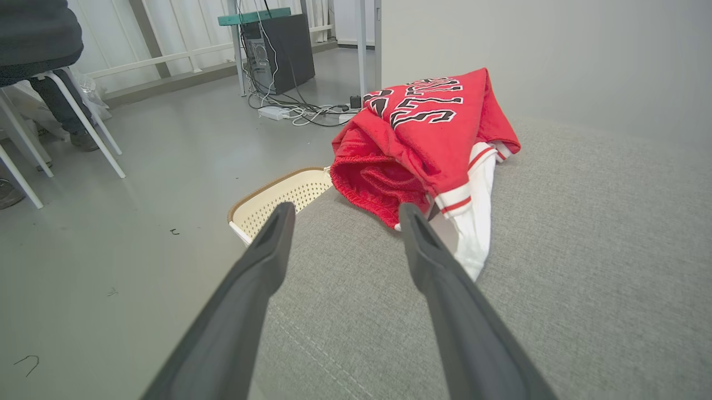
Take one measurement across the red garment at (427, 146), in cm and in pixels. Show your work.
True size ~ 20.9 cm
Endpoints: (331, 174), (509, 123)
Apparent size = sqrt((509 - 331)**2 + (174 - 123)**2) = 185 px
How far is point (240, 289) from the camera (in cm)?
7.0
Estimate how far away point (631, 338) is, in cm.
16.1
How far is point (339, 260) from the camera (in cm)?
24.1
